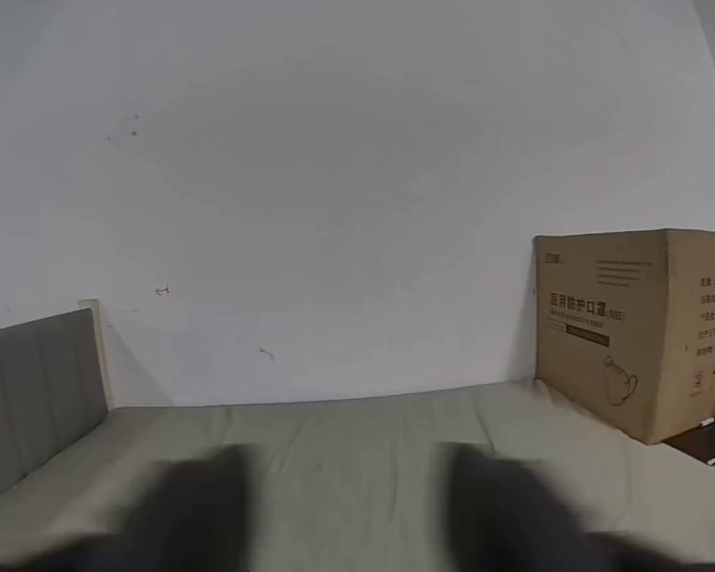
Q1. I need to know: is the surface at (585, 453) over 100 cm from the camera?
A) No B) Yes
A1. A

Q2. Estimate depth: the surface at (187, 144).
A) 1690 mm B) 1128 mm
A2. B

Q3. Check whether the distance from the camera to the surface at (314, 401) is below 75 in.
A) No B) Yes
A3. B

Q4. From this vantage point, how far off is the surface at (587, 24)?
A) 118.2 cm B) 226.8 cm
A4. A

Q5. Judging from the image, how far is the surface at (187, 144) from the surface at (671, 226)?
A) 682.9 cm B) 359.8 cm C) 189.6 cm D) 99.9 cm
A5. C

